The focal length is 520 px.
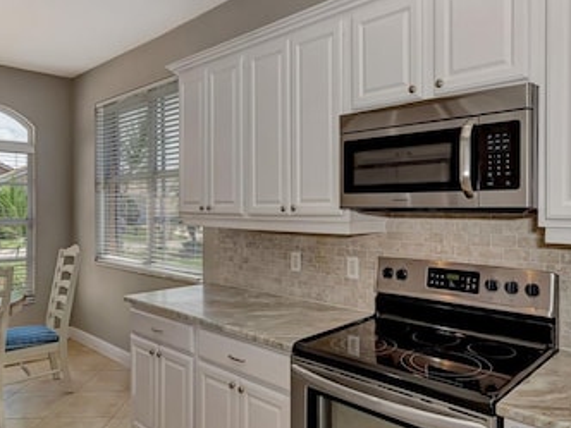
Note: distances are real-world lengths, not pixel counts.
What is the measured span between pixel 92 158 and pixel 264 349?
369 centimetres

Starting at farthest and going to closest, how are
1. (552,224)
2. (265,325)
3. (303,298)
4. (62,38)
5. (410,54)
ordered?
(62,38) → (303,298) → (265,325) → (410,54) → (552,224)

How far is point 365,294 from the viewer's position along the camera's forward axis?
2513 millimetres

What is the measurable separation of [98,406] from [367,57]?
3.07 m

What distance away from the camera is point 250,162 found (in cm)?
267

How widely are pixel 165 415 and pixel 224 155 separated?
4.60ft

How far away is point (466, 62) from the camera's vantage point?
1.78 meters

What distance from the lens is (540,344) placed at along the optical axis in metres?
1.85

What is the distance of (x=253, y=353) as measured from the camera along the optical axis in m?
2.20

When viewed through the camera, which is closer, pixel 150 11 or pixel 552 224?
pixel 552 224

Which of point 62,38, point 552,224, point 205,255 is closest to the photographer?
point 552,224

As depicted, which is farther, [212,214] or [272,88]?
[212,214]

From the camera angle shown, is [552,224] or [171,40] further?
[171,40]

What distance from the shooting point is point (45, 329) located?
391 cm

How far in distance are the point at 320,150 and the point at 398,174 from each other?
17.9 inches

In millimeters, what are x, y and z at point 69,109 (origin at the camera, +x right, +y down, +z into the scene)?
(-2256, -1105, 5496)

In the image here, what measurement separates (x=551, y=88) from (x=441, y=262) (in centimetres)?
86

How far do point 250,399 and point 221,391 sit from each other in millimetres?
213

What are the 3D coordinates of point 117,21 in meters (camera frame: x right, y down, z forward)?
(-1.24, -1.44, 3.87)

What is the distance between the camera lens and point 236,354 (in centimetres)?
229

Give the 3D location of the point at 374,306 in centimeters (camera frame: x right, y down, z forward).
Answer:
(42, 44, 246)

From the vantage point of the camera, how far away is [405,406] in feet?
5.29

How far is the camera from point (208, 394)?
8.08 ft
